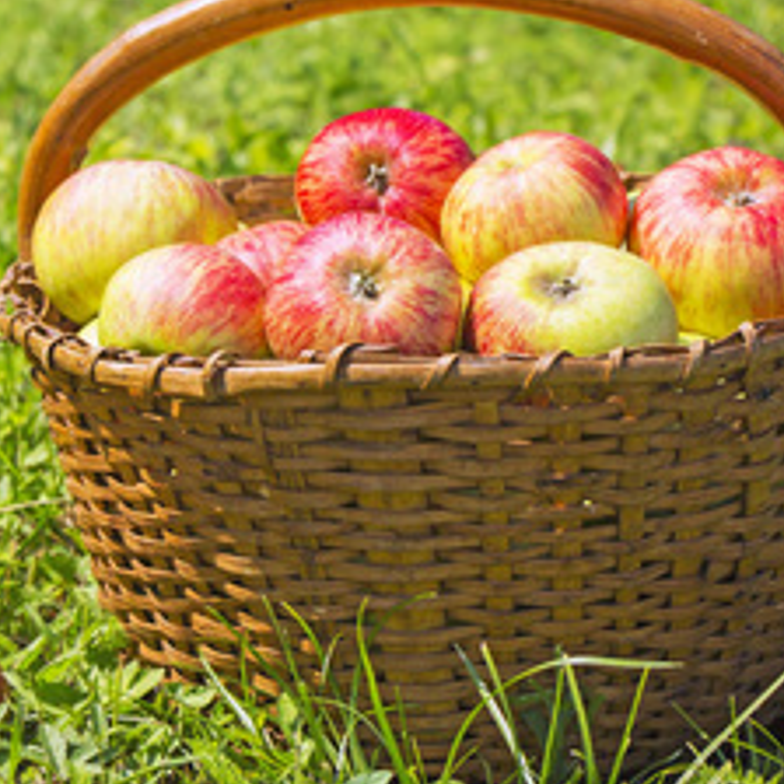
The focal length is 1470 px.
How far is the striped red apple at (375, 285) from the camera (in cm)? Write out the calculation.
Edges: (268, 287), (462, 289)
True span ≈ 26.4 cm
Span in the image = √((462 − 268)² + (289 − 287)²) = 194 px
Distance from the camera = focal length × true span ÷ span in the image = 1470 × 26.4 ÷ 194 = 200.0 cm
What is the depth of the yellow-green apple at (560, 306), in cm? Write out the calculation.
Edges: (468, 306), (675, 307)
True span ≈ 27.4 cm
Span in the image = √((675 − 468)² + (307 − 306)²) = 207 px
Distance from the camera = focal length × true span ÷ span in the image = 1470 × 27.4 ÷ 207 = 194.6 cm
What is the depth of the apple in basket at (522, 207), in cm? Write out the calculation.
Edges: (439, 232), (625, 185)
True span ≈ 28.8 cm
Span in the image = √((625 − 439)² + (232 − 185)²) = 192 px
Distance from the camera = focal length × true span ÷ span in the image = 1470 × 28.8 ÷ 192 = 220.5 cm
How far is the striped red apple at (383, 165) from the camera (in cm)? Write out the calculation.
Edges: (297, 166), (468, 166)
True span ≈ 28.4 cm
Span in the image = 468 − 297 = 171 px
Distance from the camera = focal length × true span ÷ span in the image = 1470 × 28.4 ÷ 171 = 244.1 cm
